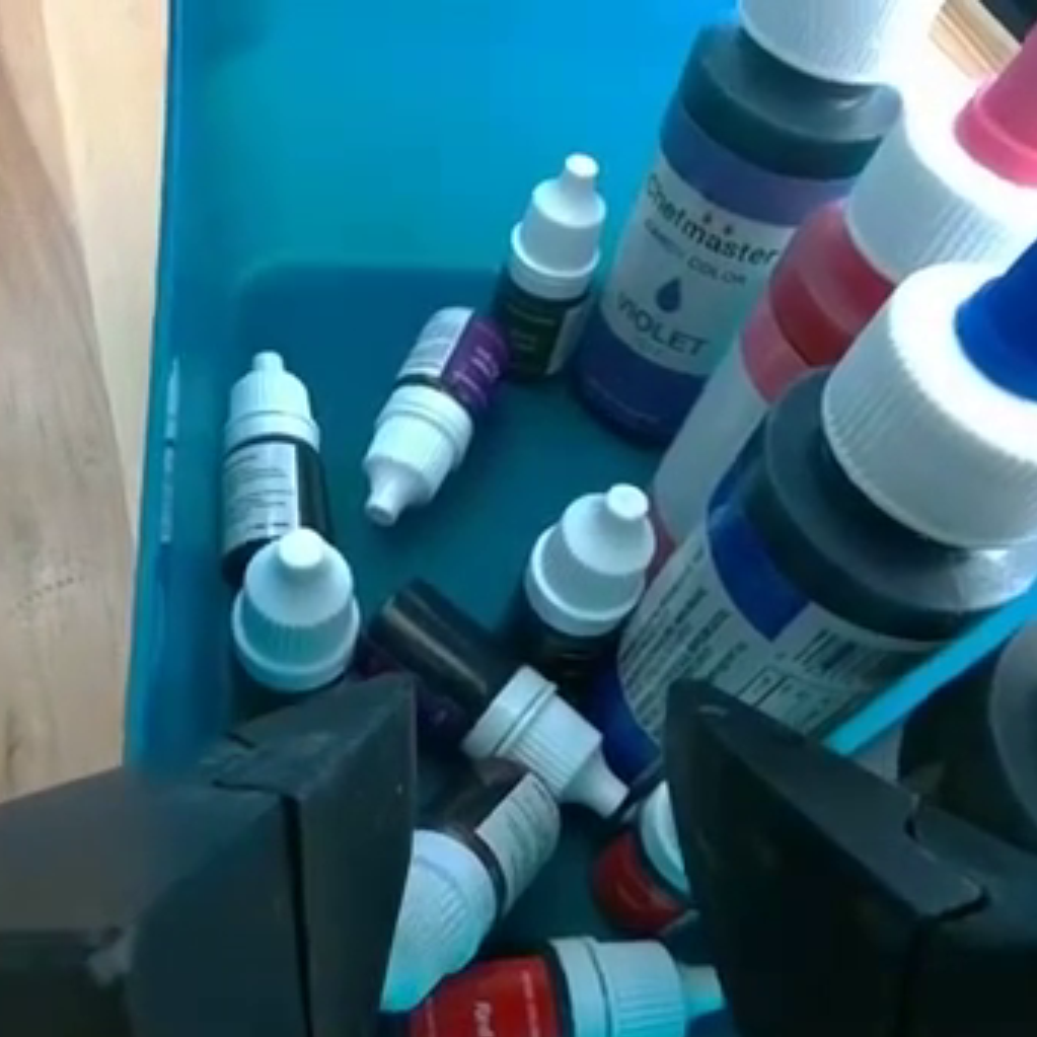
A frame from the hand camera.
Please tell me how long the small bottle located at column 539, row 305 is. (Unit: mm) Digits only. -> 45
